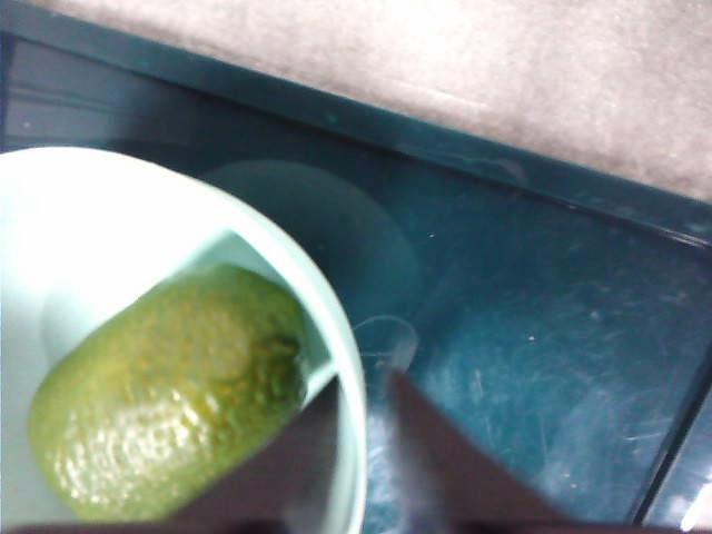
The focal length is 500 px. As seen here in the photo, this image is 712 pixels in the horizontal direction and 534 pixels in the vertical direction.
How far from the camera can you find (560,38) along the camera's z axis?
128 millimetres

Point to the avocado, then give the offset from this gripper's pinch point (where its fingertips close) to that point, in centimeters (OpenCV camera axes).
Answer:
(168,412), offset (-4.2, 0.1, -1.7)

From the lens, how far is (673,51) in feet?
0.408

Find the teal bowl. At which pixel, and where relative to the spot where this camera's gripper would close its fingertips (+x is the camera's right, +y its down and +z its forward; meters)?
[100, 223], offset (-0.073, -0.041, 0.013)

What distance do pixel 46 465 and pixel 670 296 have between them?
15.9 centimetres

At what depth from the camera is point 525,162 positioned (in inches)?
5.08

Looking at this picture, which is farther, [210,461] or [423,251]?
[423,251]

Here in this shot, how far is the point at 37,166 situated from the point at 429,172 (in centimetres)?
9.3

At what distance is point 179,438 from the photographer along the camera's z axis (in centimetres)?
10.6

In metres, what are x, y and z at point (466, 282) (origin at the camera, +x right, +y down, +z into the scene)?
(0.028, 0.005, 0.140)

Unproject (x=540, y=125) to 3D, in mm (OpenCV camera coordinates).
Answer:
(46, -37, 132)

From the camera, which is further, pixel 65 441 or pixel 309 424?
pixel 65 441

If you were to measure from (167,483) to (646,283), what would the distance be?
126 millimetres

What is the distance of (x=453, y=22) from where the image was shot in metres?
0.132

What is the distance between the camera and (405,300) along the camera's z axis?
0.145 m

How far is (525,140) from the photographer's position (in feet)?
0.437

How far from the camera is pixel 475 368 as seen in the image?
14.5 cm

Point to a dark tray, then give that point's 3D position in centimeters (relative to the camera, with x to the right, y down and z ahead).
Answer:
(535,334), at (4.7, 1.9, 14.0)

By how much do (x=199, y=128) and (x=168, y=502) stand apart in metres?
0.098

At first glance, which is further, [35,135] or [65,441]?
[35,135]
